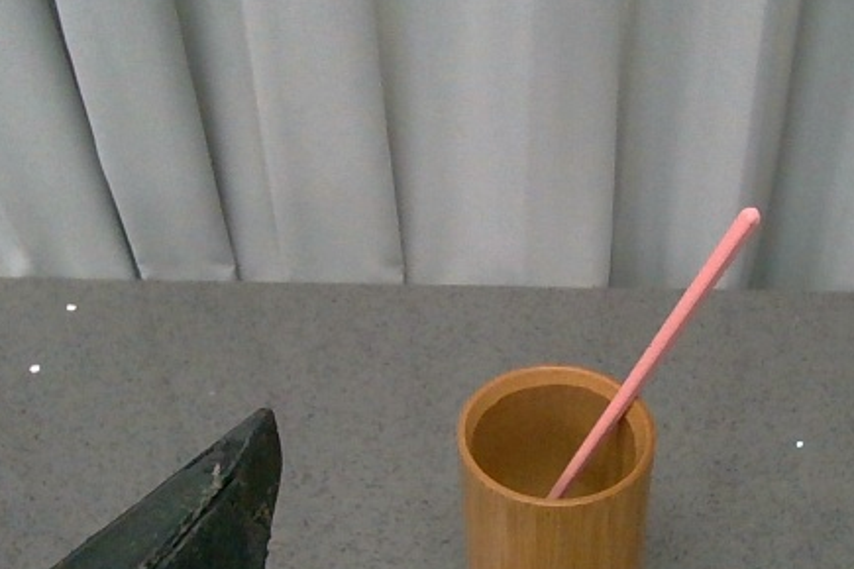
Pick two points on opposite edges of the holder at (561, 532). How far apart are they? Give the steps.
Actual span: about 7.2 cm
Edge pixels: (466, 532), (642, 532)
Apparent span = 642 - 466 = 176 px
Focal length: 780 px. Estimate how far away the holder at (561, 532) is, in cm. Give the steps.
Distance from the camera = focal length * actual span / apparent span = 780 * 7.2 / 176 = 31.9 cm
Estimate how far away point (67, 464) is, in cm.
47.4
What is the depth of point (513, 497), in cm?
29.3
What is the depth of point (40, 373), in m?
0.545
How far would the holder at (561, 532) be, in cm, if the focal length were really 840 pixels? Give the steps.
Distance from the camera = focal length * actual span / apparent span = 840 * 7.2 / 176 = 34.4 cm
